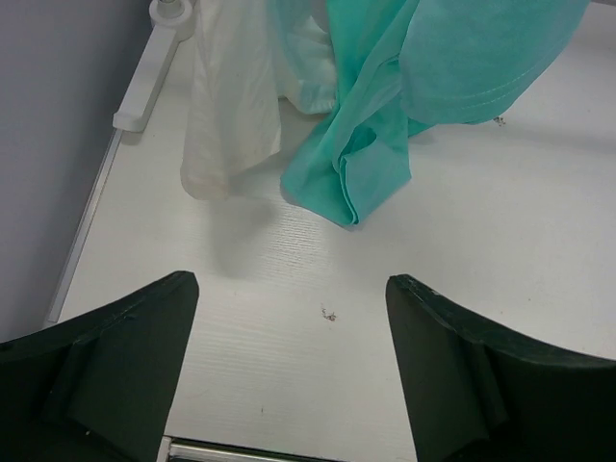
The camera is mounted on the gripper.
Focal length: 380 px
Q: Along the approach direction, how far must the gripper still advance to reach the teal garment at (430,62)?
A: I'd say 139mm.
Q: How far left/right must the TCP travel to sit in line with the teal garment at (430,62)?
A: Best guess: 80mm right.
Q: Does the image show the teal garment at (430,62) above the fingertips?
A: Yes.
